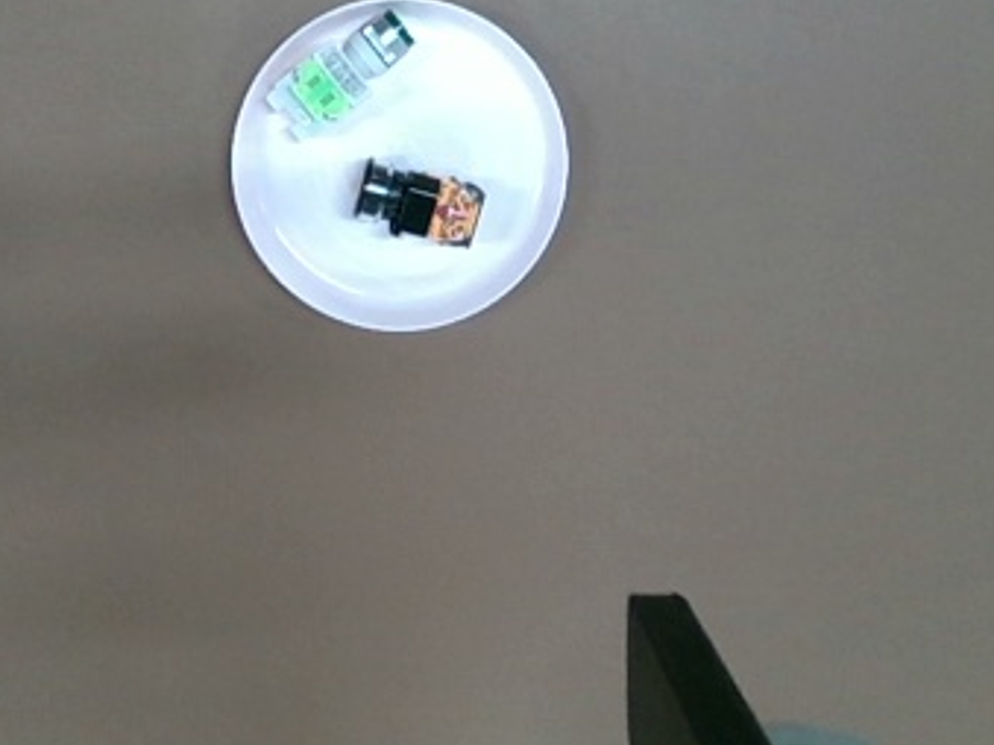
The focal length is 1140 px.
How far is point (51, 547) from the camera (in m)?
0.678
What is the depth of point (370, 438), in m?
0.666
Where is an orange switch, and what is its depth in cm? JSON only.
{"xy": [420, 203], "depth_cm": 62.1}
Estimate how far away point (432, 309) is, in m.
0.644
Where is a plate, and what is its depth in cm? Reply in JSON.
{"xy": [485, 130], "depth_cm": 63.7}
